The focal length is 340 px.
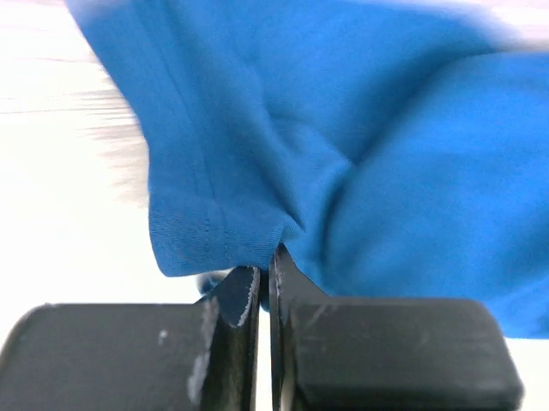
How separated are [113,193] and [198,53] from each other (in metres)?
0.076

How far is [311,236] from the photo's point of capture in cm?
16.6

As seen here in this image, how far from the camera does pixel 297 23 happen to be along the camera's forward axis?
0.156m

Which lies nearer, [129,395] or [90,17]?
[129,395]

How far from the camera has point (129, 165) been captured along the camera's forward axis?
15.7cm

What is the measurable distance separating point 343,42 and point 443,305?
16.0cm

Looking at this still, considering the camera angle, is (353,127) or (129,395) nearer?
(129,395)

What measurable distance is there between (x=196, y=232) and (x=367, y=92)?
0.368 feet

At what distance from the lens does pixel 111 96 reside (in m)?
0.146

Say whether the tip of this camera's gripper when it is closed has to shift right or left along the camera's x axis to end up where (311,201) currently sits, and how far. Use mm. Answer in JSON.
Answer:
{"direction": "right", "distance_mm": 21}

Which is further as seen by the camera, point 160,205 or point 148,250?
point 148,250

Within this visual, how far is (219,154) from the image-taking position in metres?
0.153

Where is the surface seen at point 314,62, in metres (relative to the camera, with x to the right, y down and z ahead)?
(0.019, -0.071, 0.164)

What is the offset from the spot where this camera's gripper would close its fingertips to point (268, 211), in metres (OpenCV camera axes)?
(0.000, -0.017, -0.005)

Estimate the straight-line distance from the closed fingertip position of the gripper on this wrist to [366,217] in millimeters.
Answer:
56

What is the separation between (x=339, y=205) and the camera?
170 millimetres

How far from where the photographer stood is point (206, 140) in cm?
15.4

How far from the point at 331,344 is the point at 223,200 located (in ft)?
0.389

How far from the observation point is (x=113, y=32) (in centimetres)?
13.7

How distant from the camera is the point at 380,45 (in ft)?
0.553

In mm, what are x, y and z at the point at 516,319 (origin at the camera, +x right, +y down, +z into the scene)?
(155, 72, 214)

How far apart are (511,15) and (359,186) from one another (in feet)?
0.425

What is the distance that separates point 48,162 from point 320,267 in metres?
0.138

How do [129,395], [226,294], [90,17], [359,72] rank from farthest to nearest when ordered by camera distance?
[359,72], [90,17], [226,294], [129,395]

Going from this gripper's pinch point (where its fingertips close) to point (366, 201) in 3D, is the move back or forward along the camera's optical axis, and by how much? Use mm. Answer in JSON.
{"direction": "forward", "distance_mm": 21}

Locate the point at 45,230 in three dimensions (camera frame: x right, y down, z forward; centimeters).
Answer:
(-10.8, 1.1, 15.7)

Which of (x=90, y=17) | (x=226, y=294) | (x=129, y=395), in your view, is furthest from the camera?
(x=90, y=17)
